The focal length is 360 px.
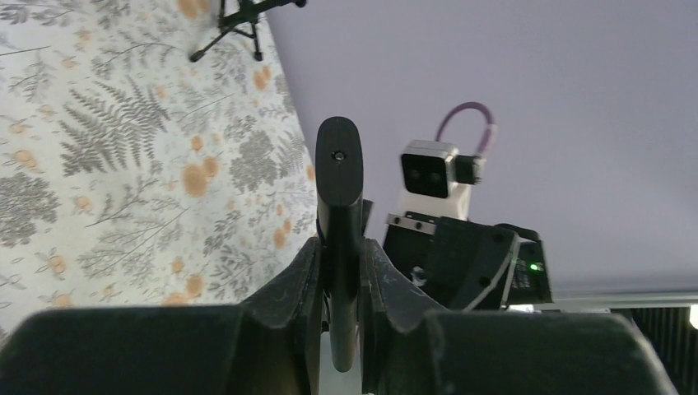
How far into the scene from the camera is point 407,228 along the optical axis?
0.30 meters

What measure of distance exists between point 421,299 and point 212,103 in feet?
1.79

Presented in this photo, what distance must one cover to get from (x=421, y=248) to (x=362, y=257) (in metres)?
0.18

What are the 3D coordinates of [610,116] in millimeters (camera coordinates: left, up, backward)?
(-492, 161, -663)

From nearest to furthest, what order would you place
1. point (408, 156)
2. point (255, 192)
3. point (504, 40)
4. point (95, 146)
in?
point (408, 156) → point (95, 146) → point (255, 192) → point (504, 40)

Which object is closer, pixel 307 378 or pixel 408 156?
pixel 307 378

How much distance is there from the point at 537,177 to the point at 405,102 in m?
0.32

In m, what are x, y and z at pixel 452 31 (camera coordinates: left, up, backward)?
(-0.196, 0.327, -0.678)

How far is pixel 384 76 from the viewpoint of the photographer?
2.444 ft

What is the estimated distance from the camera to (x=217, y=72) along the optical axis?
567 millimetres

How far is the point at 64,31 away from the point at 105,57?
4.2 centimetres

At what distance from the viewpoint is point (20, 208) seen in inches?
11.76

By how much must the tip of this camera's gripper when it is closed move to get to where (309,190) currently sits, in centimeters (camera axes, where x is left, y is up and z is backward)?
(9.1, 4.3, -66.3)

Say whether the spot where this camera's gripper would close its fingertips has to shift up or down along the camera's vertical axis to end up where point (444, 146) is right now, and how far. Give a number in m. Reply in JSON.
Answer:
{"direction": "up", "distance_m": 0.063}

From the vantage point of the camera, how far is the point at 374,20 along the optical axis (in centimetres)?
70.6

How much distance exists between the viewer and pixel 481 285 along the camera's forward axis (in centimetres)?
22.7

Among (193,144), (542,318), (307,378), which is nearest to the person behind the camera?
(542,318)

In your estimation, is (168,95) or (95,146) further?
(168,95)

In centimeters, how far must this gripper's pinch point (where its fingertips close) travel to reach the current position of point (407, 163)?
15.6

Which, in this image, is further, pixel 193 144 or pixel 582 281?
pixel 582 281

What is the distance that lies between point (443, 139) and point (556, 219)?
30.6 cm

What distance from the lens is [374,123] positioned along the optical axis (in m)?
0.79

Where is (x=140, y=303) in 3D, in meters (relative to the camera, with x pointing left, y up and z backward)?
(0.232, -0.113, -0.388)

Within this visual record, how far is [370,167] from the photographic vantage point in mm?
839

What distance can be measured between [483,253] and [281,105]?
1.994 ft

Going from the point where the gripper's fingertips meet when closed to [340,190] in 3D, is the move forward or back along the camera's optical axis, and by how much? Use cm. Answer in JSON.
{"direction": "back", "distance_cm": 4.5}

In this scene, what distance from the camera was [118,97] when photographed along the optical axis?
39.7 cm
